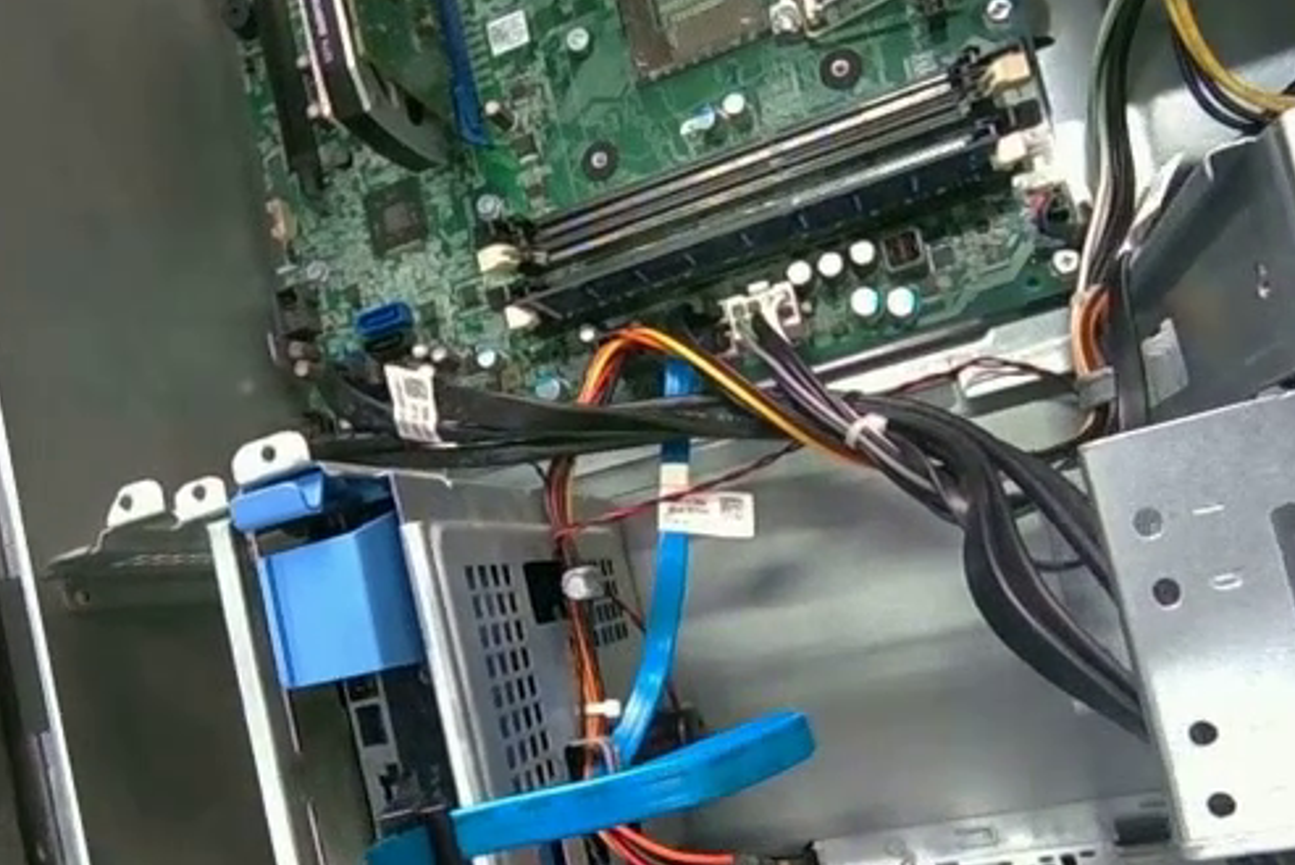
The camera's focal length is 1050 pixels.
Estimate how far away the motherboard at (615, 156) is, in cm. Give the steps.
True span ≈ 25.4 cm
Edges: (261, 156), (1046, 156)
Span in pixels = 1046 - 261 = 785 px
Distance from the camera = focal length × true span / span in pixels = 1050 × 25.4 / 785 = 34.0 cm
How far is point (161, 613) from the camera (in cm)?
27.1
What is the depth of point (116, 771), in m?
0.239
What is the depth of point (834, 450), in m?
0.249
